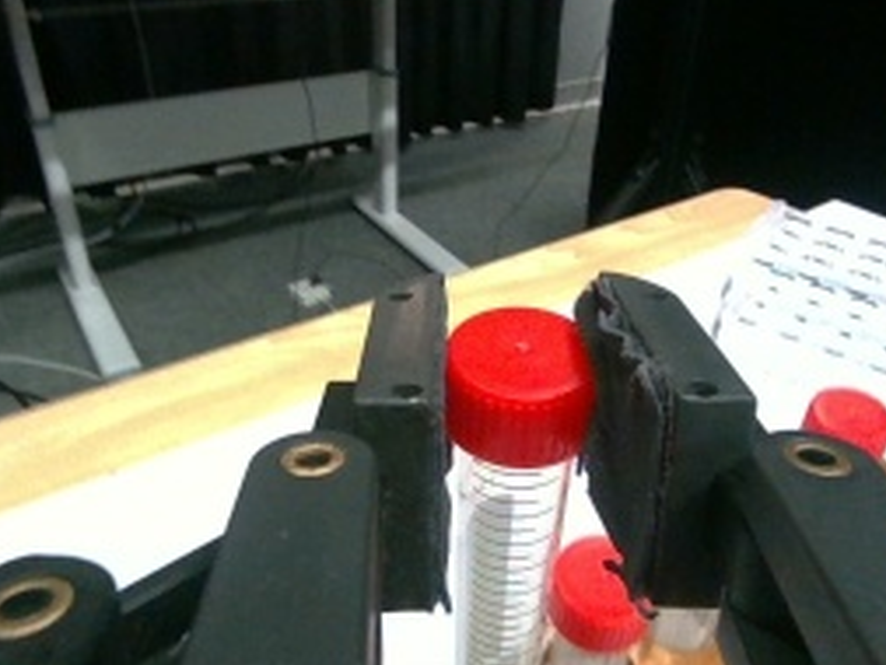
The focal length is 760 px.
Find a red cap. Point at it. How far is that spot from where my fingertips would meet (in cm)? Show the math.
Where the fingertips would meet: pixel (513, 366), depth ≈ 11.4 cm
Red cap: pixel (593, 617), depth ≈ 14.3 cm
Forward = object depth - fingertip depth = 14.3 - 11.4 = 2.9 cm
Right of the fingertips ≈ 1.8 cm
Down from the fingertips ≈ 4.9 cm
Straight-line distance = √(forward² + right² + down²) = √(2.9² + 1.8² + 4.9²) = 6.0 cm
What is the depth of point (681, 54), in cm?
145.6
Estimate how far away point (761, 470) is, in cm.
6.8
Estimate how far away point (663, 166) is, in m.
1.597
